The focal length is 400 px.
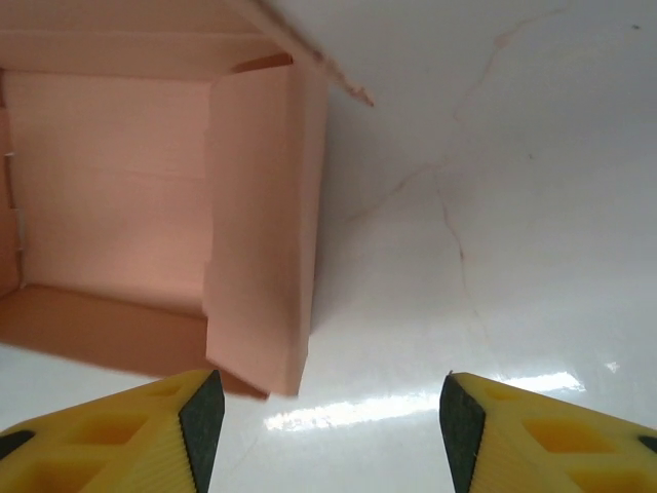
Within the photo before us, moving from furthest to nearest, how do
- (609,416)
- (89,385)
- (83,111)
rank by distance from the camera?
1. (89,385)
2. (83,111)
3. (609,416)

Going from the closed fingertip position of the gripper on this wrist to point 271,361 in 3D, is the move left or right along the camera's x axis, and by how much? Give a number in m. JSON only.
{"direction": "left", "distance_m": 0.019}

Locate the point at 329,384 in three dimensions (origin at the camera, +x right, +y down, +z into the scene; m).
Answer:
(0.001, 0.057, 0.168)

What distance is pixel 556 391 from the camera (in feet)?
0.48

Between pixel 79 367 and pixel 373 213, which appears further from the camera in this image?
pixel 79 367

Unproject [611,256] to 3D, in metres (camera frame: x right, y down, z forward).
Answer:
(0.098, 0.003, 0.138)

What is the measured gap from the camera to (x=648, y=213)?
13.4cm

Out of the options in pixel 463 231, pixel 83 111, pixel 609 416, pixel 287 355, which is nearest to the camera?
pixel 609 416

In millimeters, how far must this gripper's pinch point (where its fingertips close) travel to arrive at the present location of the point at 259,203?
56

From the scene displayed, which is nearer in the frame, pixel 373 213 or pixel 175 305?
pixel 373 213

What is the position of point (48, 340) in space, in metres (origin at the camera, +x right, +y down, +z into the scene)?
(-0.113, 0.038, 0.163)

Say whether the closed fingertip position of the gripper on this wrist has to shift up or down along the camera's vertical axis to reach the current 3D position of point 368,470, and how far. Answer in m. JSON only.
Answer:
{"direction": "down", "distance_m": 0.060}

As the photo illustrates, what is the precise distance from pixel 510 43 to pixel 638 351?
0.12 meters

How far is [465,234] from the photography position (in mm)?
148

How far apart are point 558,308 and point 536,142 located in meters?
0.06

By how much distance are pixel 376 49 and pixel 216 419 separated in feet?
0.44

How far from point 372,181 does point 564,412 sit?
0.10 metres

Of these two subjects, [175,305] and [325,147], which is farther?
[175,305]

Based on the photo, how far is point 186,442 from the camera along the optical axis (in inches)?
2.91

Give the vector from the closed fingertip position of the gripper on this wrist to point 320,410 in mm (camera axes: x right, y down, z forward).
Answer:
(-4, 35, 76)

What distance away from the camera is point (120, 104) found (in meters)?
0.17

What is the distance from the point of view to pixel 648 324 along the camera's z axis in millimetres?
137

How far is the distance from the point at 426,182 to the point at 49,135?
16.4 cm

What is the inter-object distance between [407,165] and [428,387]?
8.6 cm

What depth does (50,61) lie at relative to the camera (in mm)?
157

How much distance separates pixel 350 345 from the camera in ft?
0.54

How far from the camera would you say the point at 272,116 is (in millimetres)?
110
